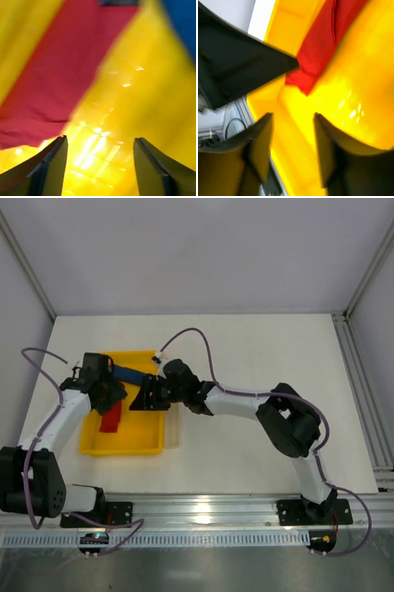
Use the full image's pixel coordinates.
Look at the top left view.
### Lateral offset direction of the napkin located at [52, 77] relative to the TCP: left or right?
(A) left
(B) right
A

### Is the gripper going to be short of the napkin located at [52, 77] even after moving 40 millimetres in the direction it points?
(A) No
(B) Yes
B

